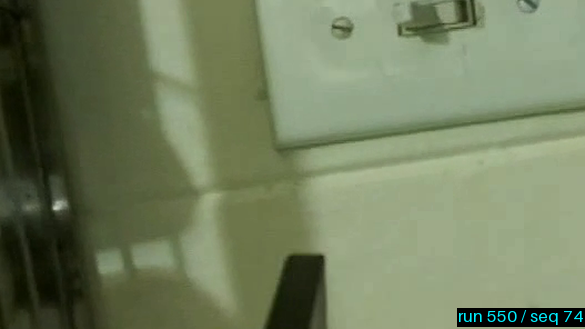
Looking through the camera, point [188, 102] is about 27.7cm away.
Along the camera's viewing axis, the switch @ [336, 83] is 26.6cm out.
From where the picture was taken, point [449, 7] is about 26.1cm away.
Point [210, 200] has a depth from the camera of 27.6cm.
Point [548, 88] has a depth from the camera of 25.8cm.
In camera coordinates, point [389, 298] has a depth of 26.9cm.
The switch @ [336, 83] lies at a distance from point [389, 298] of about 7.3cm.
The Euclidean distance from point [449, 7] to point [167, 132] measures 10.1cm.
